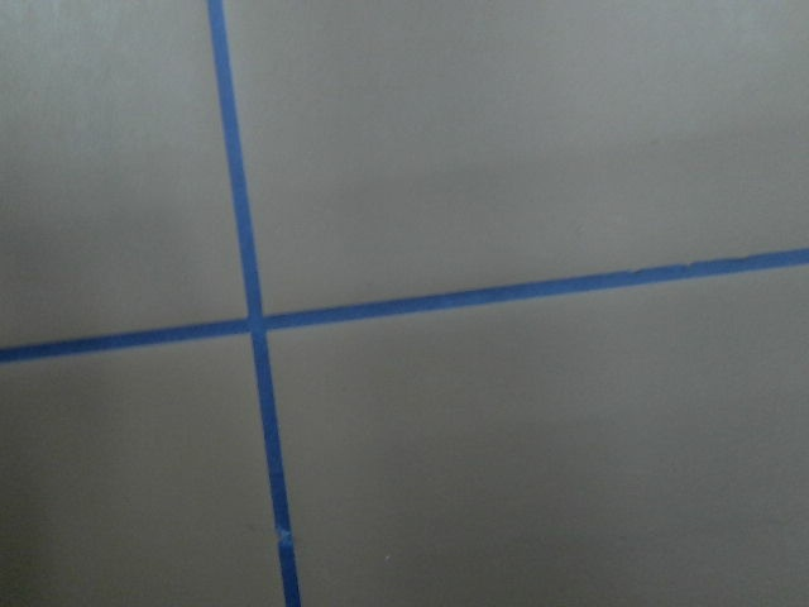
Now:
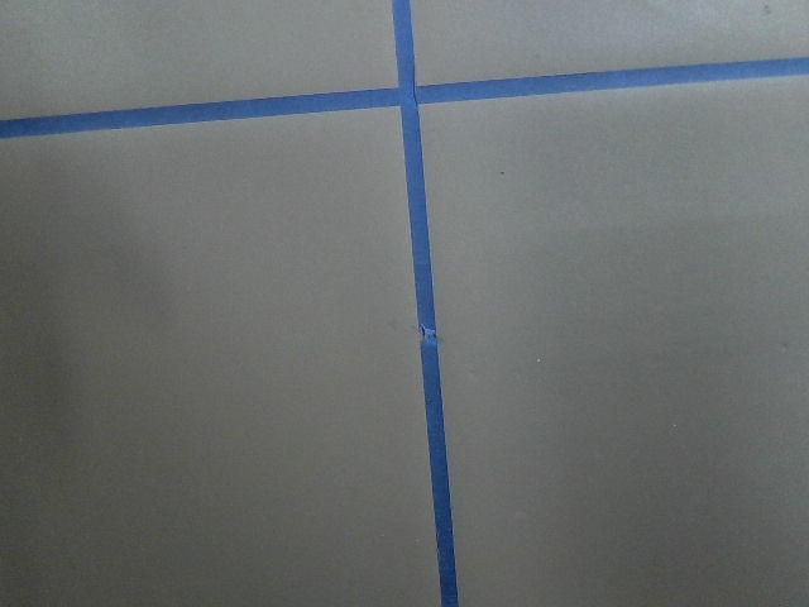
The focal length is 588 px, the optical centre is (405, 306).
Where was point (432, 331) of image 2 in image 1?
[288, 533]
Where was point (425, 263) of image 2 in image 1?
[278, 471]
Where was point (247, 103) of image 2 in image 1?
[119, 337]
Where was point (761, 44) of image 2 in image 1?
[573, 263]
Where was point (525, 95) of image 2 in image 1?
[360, 319]
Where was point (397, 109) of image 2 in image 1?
[248, 336]
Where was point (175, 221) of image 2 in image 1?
[60, 441]
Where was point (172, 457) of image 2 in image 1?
out of view
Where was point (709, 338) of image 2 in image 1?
[545, 533]
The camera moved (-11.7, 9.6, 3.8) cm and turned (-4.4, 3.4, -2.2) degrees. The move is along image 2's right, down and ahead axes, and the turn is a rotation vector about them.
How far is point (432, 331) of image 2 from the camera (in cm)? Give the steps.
Same point in image 1: (288, 533)
Lens distortion: small
With the camera's turn undone = (288, 533) rotated by (4.4, -3.4, 2.2) degrees = (247, 480)
Shift in x = 247 − 432 = -185 px
Pixels from centre = 247 − 405 = -158 px
Depth = (focal length × move right − pixels from centre × move ahead) / shift = (588 × (-11.7) − (-158) × 3.8) / (-185) = (-6879.6 − (-600.4)) / (-185) = -6279.2 / (-185) = 33.9 cm
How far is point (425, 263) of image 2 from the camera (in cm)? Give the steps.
Same point in image 1: (278, 471)
Lens distortion: small
With the camera's turn undone = (278, 471) rotated by (4.4, -3.4, 2.2) degrees = (238, 420)
Shift in x = 238 − 425 = -187 px
Pixels from centre = 238 − 405 = -167 px
Depth = (focal length × move right − pixels from centre × move ahead) / shift = (588 × (-11.7) − (-167) × 3.8) / (-187) = (-6879.6 − (-634.6)) / (-187) = -6245 / (-187) = 33.4 cm
